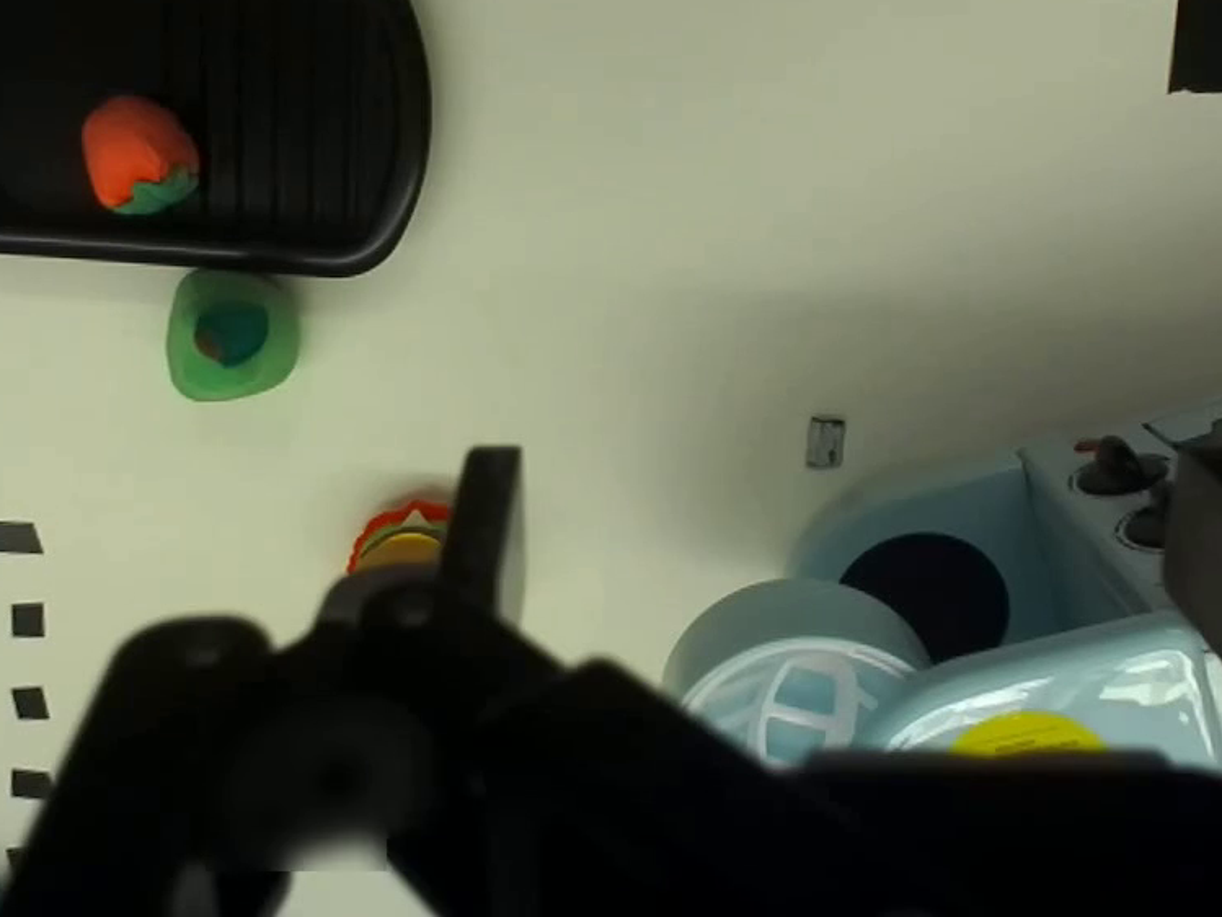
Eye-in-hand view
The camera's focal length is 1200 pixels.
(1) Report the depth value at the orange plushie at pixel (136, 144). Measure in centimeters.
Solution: 54.1
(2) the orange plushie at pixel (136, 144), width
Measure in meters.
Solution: 0.047
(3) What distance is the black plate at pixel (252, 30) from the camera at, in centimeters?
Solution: 56.6
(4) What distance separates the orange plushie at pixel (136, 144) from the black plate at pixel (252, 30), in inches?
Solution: 3.0
